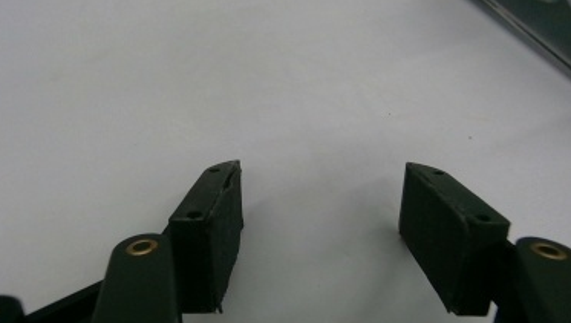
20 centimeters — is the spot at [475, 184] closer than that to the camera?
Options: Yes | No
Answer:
Yes
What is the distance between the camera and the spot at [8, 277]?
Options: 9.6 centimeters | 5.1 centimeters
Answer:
9.6 centimeters
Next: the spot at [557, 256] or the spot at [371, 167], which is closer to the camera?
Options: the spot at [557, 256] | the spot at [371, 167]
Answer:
the spot at [557, 256]
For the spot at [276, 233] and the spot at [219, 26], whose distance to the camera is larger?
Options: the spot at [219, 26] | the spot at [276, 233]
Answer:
the spot at [219, 26]
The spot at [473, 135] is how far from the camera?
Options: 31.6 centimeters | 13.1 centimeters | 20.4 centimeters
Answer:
13.1 centimeters
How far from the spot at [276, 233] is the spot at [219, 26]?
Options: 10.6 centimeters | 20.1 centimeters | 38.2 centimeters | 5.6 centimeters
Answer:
10.6 centimeters
